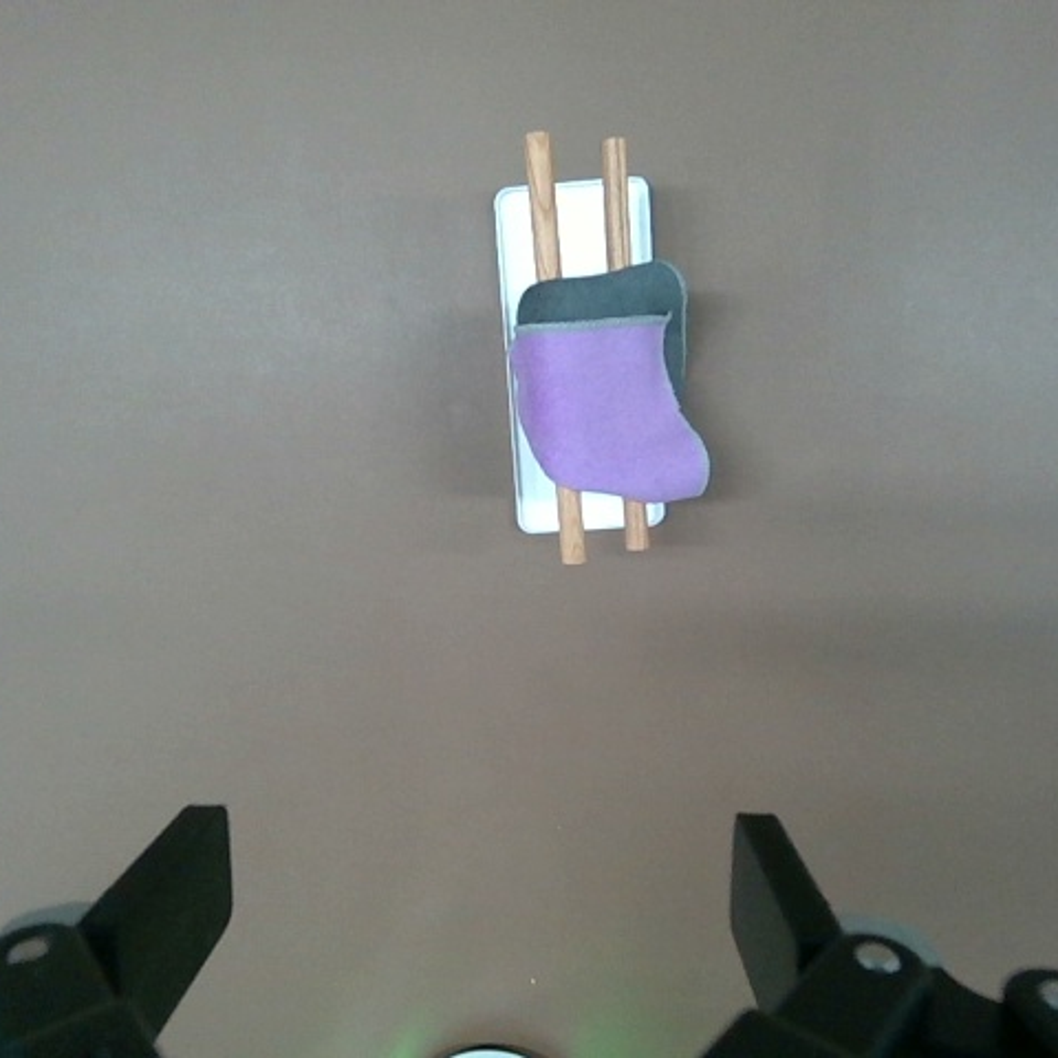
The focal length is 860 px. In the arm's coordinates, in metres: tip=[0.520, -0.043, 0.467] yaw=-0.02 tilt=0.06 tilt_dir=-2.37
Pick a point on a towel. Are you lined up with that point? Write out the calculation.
Towel: at (602, 406)
Where the gripper would land: (552, 538)
Offset right in the image ≈ 0.035 m
Offset up in the image ≈ 0.093 m
Image right, in the arm's axes = (cos(yaw), sin(yaw)) = (cos(-0.02), sin(-0.02)) = (1.000, -0.020)
Image up, in the arm's axes = (-sin(yaw), cos(yaw)) = (0.020, 1.000)
Move = offset right × image right + offset up × image up = 0.035 × (1.000, -0.020) + 0.093 × (0.020, 1.000) = (0.037, 0.092) m
Target = tip + move = (0.520, -0.043) + (0.037, 0.092) = (0.557, 0.049) m
Length of the move = √(0.037² + 0.092²) = 0.099 m
Lined up (within 0.02 m)? 0.099 ≥ 0.02, so no
